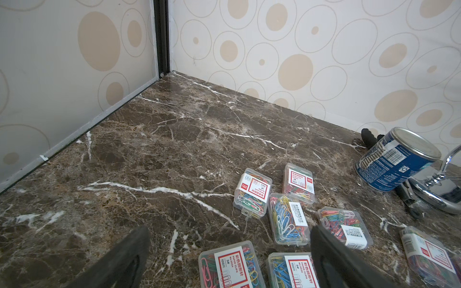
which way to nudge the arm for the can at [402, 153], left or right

Right.

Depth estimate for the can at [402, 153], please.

315 millimetres.

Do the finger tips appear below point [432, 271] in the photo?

No.

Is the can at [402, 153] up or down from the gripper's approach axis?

Down.

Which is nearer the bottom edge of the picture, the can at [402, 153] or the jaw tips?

The jaw tips.

